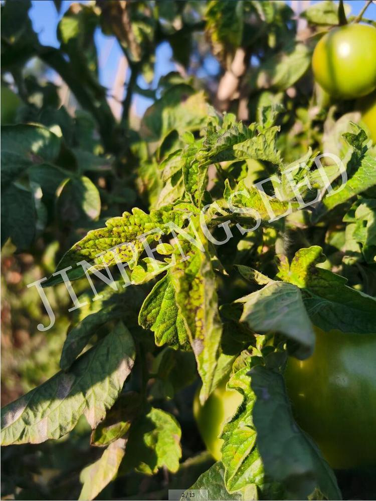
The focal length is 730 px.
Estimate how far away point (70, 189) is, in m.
0.551
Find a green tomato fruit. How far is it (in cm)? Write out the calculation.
Position in the image: (215, 416)
Opposite edges: (208, 450), (226, 381)
Span in the image = √((226 − 208)² + (450 − 381)²) = 71 px
Actual span ≈ 4.7 cm
Depth = focal length × actual span ÷ span in the image = 730 × 4.7 ÷ 71 = 48.3 cm
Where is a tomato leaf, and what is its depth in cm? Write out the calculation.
Position in the image: (280, 314)
Opposite edges: (252, 292), (314, 341)
Span in the image = √((314 − 252)² + (341 − 292)²) = 79 px
Actual span ≈ 3.6 cm
Depth = focal length × actual span ÷ span in the image = 730 × 3.6 ÷ 79 = 33.3 cm
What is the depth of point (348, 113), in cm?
55.0
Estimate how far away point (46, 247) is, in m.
0.621
